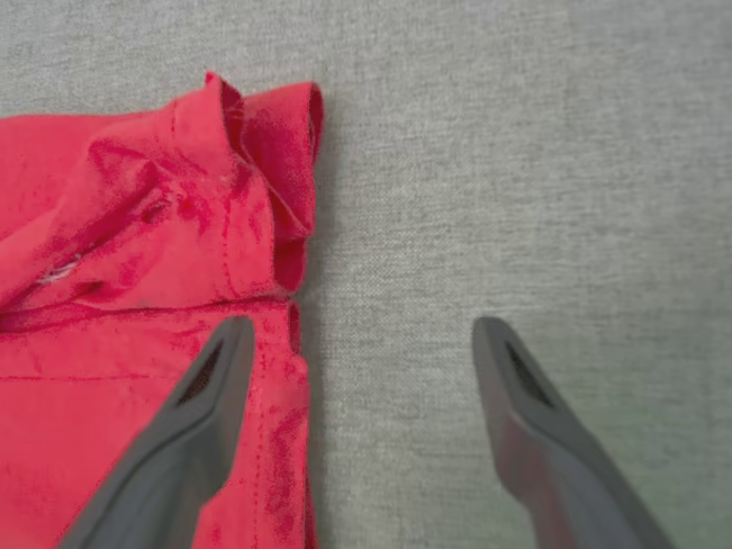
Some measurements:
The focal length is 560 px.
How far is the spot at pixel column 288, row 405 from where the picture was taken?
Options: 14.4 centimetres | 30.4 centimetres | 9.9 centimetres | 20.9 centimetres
14.4 centimetres

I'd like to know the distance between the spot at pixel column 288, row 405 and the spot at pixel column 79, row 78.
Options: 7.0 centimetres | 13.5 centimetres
13.5 centimetres

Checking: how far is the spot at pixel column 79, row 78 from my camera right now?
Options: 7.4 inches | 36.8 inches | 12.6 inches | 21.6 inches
7.4 inches

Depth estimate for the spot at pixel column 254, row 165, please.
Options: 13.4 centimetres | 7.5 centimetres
13.4 centimetres

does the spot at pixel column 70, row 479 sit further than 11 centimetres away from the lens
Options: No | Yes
Yes

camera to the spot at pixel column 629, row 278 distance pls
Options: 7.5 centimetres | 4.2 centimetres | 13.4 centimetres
13.4 centimetres

